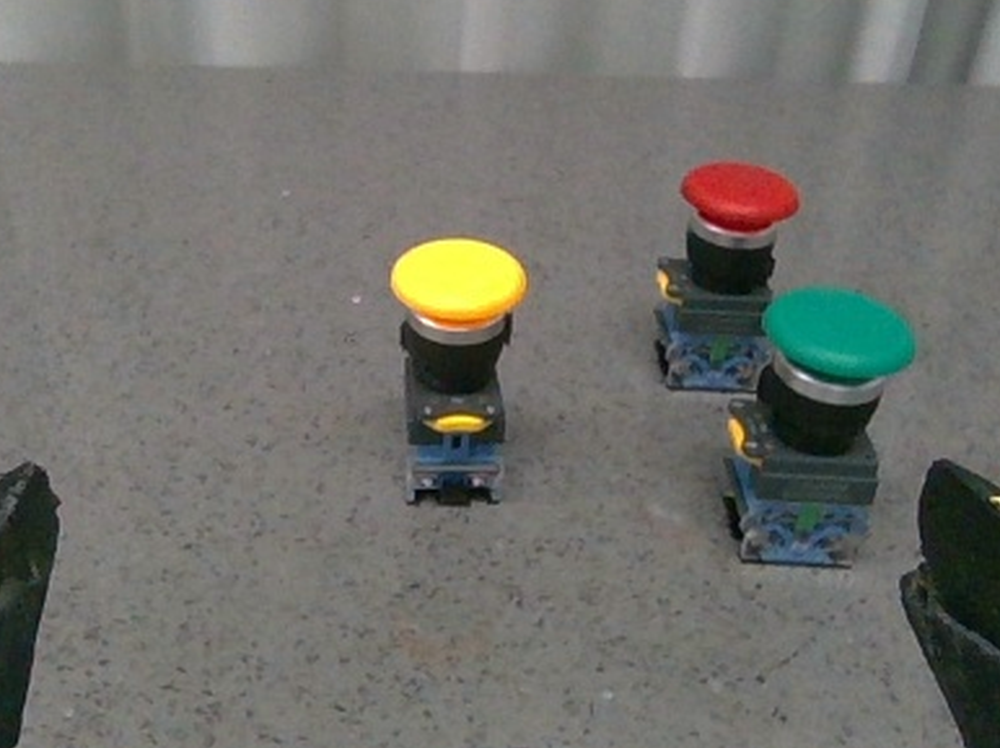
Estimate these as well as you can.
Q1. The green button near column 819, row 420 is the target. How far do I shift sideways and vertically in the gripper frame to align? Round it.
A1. 11 cm to the right / 10 cm down

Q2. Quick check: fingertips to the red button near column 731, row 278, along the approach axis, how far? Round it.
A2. 22 cm

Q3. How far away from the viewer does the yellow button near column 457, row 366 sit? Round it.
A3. 29 cm

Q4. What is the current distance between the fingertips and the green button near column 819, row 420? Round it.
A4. 20 cm

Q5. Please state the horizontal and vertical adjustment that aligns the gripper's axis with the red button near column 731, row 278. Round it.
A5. 11 cm to the right / 11 cm down

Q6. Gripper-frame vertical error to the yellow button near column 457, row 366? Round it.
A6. 10 cm down

